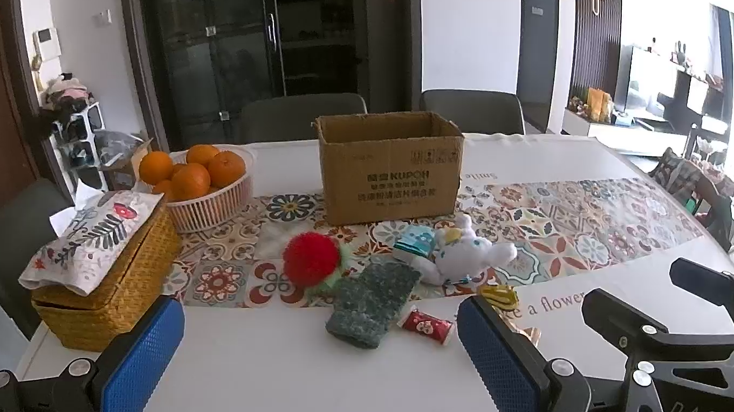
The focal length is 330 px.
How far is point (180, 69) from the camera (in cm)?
170.1
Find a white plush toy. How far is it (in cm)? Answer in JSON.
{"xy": [466, 256], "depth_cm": 41.2}
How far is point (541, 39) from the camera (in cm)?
260.3
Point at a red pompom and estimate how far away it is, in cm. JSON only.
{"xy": [311, 259], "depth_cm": 43.0}
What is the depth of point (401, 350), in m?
0.361
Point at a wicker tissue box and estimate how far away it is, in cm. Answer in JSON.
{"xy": [111, 279], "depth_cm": 36.0}
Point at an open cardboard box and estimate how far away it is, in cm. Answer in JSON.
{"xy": [389, 167], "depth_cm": 51.7}
